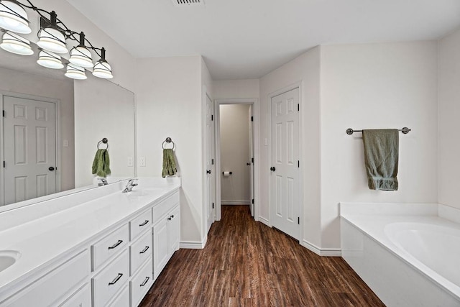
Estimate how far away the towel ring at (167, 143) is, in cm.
256.6
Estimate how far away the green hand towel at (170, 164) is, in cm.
247.3
